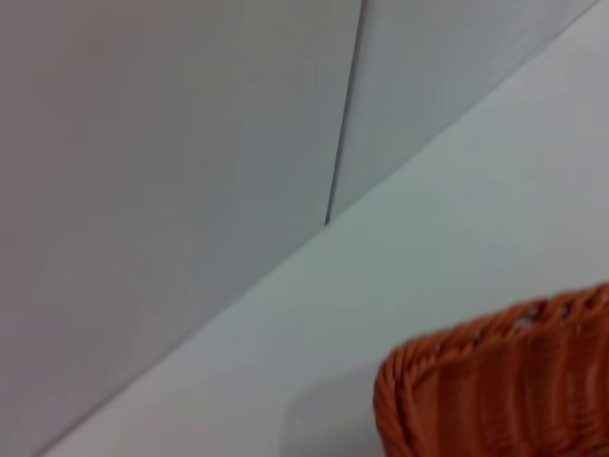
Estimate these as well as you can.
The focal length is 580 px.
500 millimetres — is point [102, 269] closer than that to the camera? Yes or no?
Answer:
yes
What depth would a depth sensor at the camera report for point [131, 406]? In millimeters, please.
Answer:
~303 millimetres
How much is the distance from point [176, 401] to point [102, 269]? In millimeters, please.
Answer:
~101 millimetres
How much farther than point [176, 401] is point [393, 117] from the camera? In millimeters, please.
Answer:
~73 millimetres
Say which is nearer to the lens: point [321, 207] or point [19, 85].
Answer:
point [19, 85]
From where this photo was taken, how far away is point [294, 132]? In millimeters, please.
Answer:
~292 millimetres
